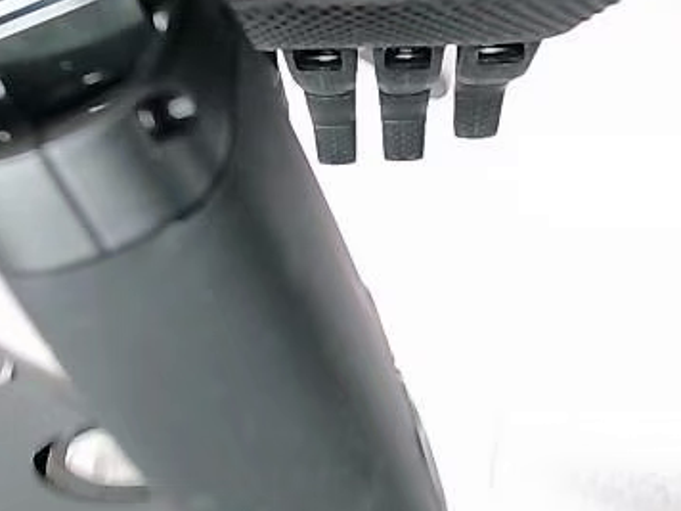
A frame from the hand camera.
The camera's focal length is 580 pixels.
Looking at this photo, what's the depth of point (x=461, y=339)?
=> around 60.5 cm
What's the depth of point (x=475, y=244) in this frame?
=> around 59.9 cm
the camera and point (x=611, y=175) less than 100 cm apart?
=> yes
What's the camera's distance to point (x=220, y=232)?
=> around 5.7 cm
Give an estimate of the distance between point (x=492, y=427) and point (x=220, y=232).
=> around 57.9 cm
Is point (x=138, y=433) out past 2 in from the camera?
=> yes
